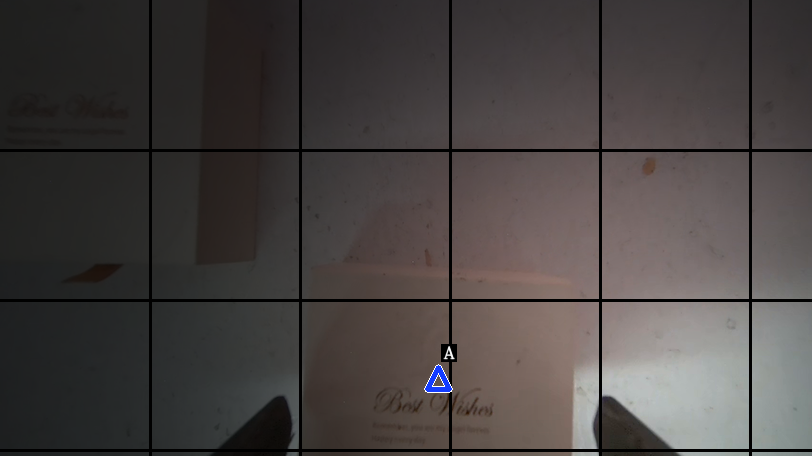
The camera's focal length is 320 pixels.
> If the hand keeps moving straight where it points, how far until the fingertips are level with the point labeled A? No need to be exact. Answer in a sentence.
Along where the gripper points, the separation between its tips and the point labeled A is 13 mm.
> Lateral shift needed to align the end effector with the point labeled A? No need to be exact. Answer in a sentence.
Taken left-right from the claw, the point labeled A is located 2 mm to the left.
